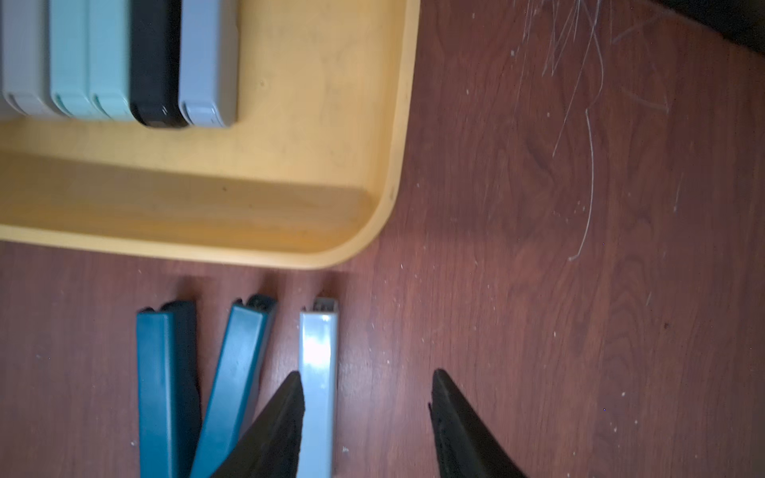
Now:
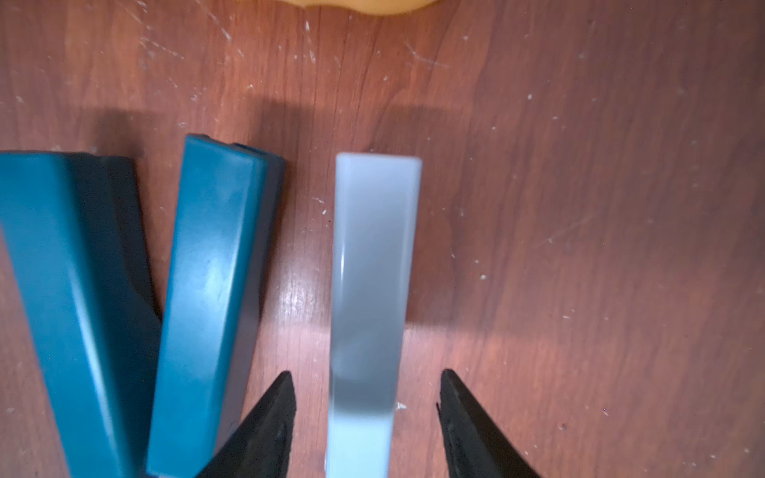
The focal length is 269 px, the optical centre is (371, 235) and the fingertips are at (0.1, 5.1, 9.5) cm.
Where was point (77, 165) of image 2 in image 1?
[176, 315]
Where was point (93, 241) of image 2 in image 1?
[177, 352]
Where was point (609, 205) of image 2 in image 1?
[451, 320]
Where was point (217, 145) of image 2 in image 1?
[246, 309]
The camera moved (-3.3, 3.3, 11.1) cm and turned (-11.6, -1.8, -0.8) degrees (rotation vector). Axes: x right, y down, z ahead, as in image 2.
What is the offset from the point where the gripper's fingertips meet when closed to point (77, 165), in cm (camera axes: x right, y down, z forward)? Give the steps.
Match in image 1: (176, 315)
Lens distortion: small
Corrected for the turn = (176, 315) rotated by (11.6, 1.8, 0.8) degrees = (195, 255)
Disparity in x = 195 − 77 = 118 px
Pixels from centre = 195 − 371 = -176 px
Depth = (focal length × move right − pixels from centre × move ahead) / disparity = (269 × (-3.3) − (-176) × 11.1) / 118 = (-887.7 − (-1953.6)) / 118 = 1065.9 / 118 = 9.0 cm
Right of the camera ≈ -9.9 cm
Down from the camera ≈ -2.2 cm
Offset = (right, down, depth) − fingertips = (-9.9, -2.2, 9.0) − (0.1, 5.1, 9.5) = (-10.0, -7.3, -0.5) cm
Between the fingers? no
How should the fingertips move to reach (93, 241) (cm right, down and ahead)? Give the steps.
Match in image 1: (177, 352)
Lens distortion: small
Corrected for the turn = (177, 352) rotated by (11.6, 1.8, 0.8) degrees = (200, 288)
Disparity in x = 200 − 93 = 107 px
Pixels from centre = 200 − 371 = -171 px
Depth = (focal length × move right − pixels from centre × move ahead) / disparity = (269 × (-3.3) − (-171) × 11.1) / 107 = (-887.7 − (-1898.1)) / 107 = 1010.4 / 107 = 9.4 cm
Right of the camera = (x − centre x) × depth / focal length = (93 − 371) × 9.4 / 269 = -9.7 cm
Down from the camera = (y − centre y) × depth / focal length = (241 − 235) × 9.4 / 269 = 0.2 cm
Offset = (right, down, depth) − fingertips = (-9.7, 0.2, 9.4) − (0.1, 5.1, 9.5) = (-9.8, -4.9, -0.1) cm
Between the fingers? no
